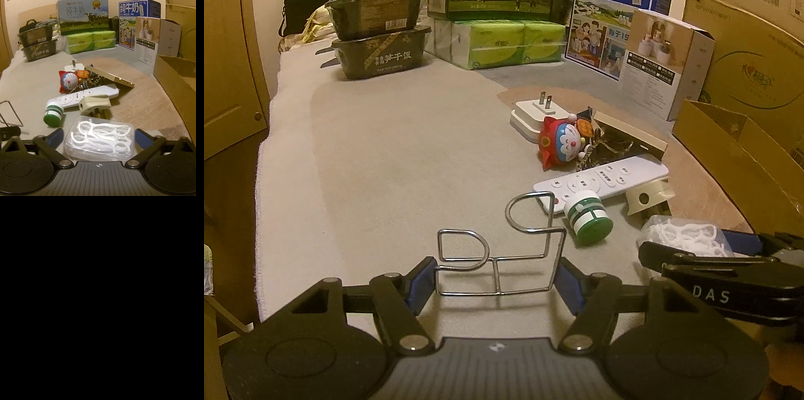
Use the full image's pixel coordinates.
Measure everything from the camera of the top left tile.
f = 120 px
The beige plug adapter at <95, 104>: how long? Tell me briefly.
Probably 51 mm.

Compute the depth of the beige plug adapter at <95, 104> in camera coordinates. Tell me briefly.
Maybe 169 mm.

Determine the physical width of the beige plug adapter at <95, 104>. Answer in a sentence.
It measures about 28 mm.

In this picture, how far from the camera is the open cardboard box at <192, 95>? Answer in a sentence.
The open cardboard box at <192, 95> sits about 146 mm away.

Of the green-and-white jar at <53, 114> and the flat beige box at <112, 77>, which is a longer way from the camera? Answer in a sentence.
I think the flat beige box.

